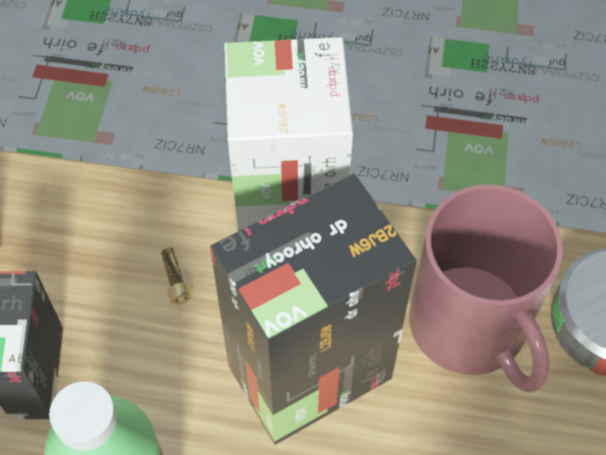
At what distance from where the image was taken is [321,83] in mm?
593

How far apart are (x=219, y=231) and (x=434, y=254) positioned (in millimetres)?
160

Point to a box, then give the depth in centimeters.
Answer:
[27, 347], 63.8 centimeters

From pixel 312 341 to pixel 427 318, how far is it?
12.9cm

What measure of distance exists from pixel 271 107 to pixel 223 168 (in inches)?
42.66

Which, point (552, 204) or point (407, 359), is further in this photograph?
point (552, 204)

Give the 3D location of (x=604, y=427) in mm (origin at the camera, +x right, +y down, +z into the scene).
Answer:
(198, 131, 703)

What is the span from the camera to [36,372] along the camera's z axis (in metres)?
0.659

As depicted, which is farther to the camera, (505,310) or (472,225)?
(472,225)

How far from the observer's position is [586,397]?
713 mm

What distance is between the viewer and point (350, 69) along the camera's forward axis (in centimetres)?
175.6

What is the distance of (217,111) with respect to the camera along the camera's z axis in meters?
1.715

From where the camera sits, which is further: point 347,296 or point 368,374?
point 368,374

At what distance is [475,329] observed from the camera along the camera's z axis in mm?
656

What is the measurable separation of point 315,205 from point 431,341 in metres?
0.169

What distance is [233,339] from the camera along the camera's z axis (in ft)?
2.123

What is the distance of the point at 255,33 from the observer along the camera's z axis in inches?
70.53

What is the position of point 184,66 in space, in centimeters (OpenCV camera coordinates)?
(-19.5, -26.3, 175.8)

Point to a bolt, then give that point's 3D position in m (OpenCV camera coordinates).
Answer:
(175, 278), at (-0.088, 0.035, 0.742)
